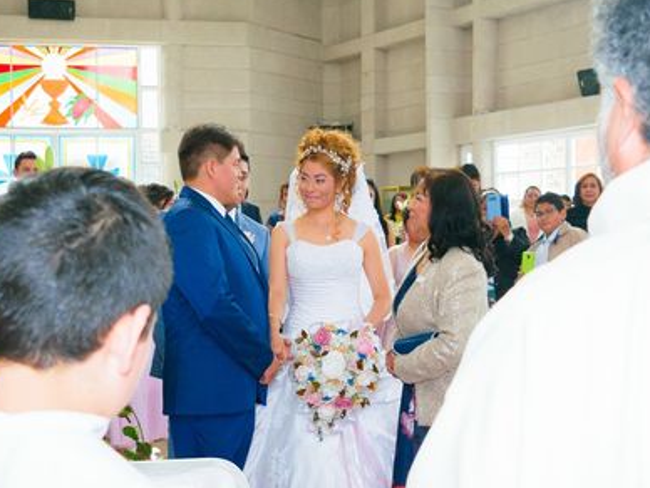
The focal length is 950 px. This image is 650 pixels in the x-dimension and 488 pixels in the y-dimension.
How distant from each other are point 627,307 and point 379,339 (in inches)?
121

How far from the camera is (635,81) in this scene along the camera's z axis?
1.30 m

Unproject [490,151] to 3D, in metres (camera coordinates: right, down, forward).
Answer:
(2.65, -1.48, 15.23)

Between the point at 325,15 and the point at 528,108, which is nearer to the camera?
the point at 528,108

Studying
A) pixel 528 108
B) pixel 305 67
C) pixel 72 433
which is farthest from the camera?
pixel 305 67

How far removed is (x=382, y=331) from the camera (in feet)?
14.7

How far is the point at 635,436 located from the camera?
3.83 ft

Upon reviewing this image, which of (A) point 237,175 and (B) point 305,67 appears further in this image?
(B) point 305,67

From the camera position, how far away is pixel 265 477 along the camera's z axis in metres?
4.14

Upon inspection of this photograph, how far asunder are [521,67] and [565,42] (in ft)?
2.99

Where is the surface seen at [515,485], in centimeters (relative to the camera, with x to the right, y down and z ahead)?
(25, 31, 121)

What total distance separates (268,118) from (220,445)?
43.6ft

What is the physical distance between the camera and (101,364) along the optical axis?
1.17m

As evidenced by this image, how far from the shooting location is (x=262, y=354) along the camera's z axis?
3.74m

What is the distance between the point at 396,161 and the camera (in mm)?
16772

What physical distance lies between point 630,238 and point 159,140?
15145 millimetres

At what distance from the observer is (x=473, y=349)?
133 cm

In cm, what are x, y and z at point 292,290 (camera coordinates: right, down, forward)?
(-15, 22, 439)

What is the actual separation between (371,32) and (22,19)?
590 centimetres

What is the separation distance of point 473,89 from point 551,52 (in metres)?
1.57

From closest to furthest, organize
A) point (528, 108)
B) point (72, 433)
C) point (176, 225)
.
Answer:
1. point (72, 433)
2. point (176, 225)
3. point (528, 108)

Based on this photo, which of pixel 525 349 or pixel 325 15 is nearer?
pixel 525 349

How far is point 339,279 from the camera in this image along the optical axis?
14.1 ft
